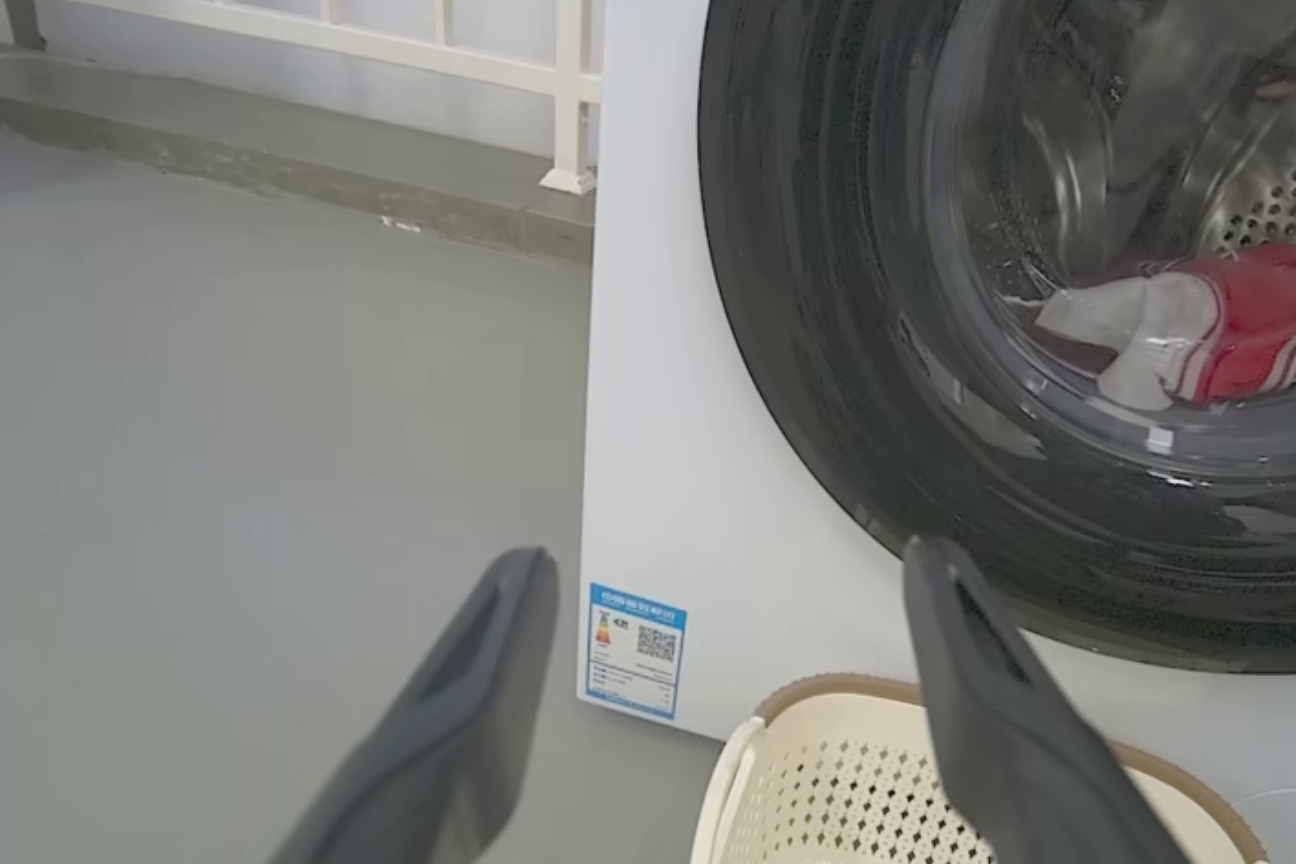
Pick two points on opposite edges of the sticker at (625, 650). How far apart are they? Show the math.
Real size ~ 6.1 cm
Endpoints: (589, 645), (681, 658)
Size in the image = sqrt((681 - 589)**2 + (658 - 645)**2) = 93 px
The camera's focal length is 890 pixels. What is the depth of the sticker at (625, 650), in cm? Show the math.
Depth = focal length * real size / size in the image = 890 * 6.1 / 93 = 58.4 cm
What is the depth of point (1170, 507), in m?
0.405
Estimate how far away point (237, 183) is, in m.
1.263
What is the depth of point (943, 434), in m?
0.408
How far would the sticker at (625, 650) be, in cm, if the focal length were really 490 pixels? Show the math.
Depth = focal length * real size / size in the image = 490 * 6.1 / 93 = 32.1 cm
